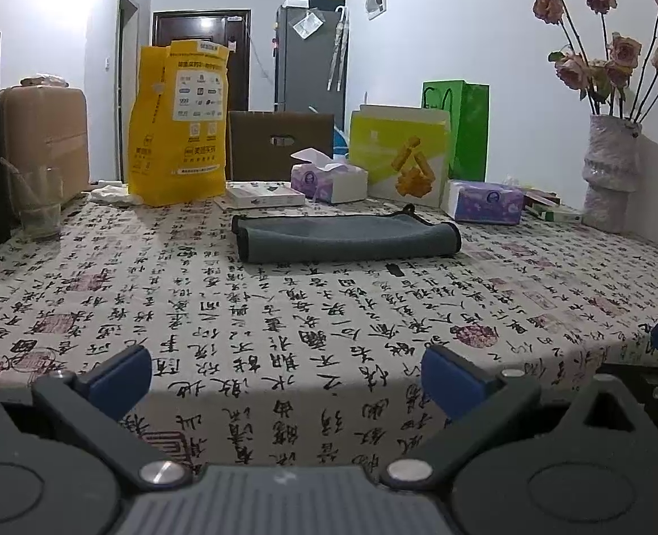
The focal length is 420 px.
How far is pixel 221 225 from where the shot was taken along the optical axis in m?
0.622

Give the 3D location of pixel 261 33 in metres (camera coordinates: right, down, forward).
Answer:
(-0.739, -2.696, 4.336)

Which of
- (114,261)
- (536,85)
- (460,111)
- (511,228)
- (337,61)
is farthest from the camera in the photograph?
(337,61)

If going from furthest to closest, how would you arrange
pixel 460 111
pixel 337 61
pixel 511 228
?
pixel 337 61 → pixel 460 111 → pixel 511 228

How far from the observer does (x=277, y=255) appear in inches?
18.99

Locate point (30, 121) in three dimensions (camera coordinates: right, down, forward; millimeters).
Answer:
(-457, -223, 507)

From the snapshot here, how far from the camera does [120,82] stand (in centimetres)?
336.0

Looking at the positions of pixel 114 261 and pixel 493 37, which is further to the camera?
pixel 493 37

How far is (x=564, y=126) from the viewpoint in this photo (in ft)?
3.239

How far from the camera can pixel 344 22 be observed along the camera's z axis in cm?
299.5

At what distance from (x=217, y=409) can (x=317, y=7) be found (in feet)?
11.428

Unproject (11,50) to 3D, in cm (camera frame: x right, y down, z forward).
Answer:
(-214.0, -147.5, 200.5)

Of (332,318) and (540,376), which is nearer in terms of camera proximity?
(540,376)

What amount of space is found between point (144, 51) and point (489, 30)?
1.176m

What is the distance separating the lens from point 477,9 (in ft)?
4.216

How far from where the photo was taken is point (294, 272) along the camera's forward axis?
1.531 feet

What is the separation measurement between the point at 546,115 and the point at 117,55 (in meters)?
3.538

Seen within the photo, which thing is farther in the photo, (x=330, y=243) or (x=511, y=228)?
(x=511, y=228)

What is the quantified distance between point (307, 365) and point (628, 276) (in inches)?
19.86

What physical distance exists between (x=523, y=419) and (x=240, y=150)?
149.6 cm

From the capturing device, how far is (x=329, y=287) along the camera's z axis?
1.432 ft

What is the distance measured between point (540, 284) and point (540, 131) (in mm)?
837

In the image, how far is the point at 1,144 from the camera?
0.490 meters
